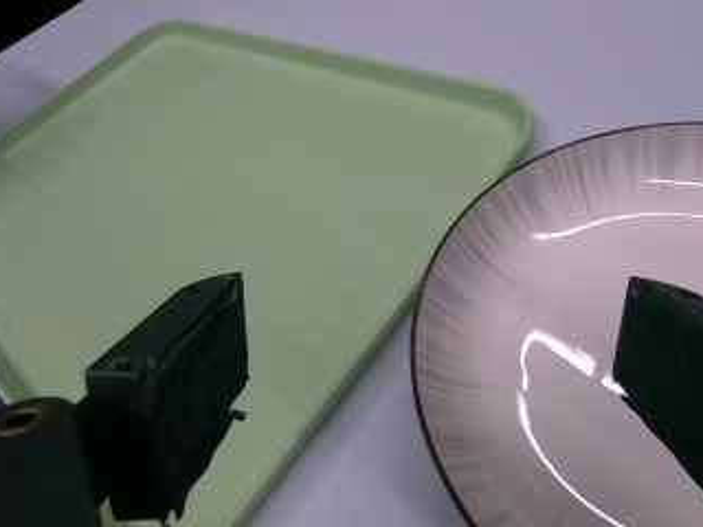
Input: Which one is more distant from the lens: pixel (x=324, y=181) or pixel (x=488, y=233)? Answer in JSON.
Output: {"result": "pixel (x=324, y=181)"}
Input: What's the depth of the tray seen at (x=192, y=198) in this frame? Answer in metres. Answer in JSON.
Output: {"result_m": 0.291}
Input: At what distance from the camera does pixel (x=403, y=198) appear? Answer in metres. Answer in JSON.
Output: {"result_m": 0.237}
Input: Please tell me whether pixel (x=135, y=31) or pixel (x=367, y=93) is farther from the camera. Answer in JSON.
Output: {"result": "pixel (x=135, y=31)"}
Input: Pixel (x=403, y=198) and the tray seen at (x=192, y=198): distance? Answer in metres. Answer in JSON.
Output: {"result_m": 0.132}
